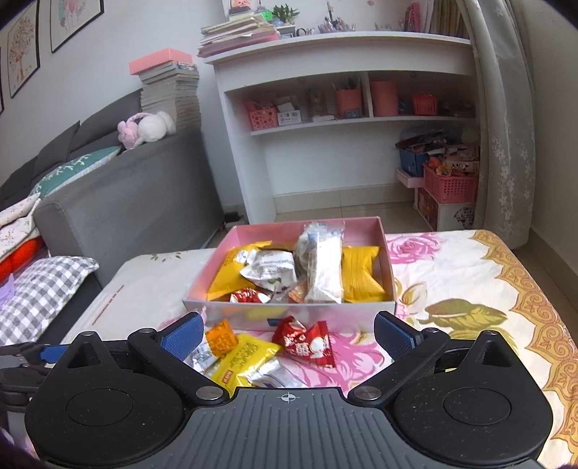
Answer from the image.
Operator: Out of the pink open box at pixel x=289, y=310 and the spot at pixel x=243, y=417, which one is the farther away?
Robot: the pink open box at pixel x=289, y=310
Operator: Out of the spot at pixel x=143, y=341 and the red candy packet at pixel x=307, y=341, which one is the farther away?
Robot: the red candy packet at pixel x=307, y=341
Operator: Out of the spot at pixel x=370, y=87 and the yellow packet at pixel x=246, y=357, which one is the farther away?
Robot: the spot at pixel x=370, y=87
Operator: Out of the spot at pixel x=357, y=82 and the spot at pixel x=344, y=270, which one is the farther away?
Robot: the spot at pixel x=357, y=82
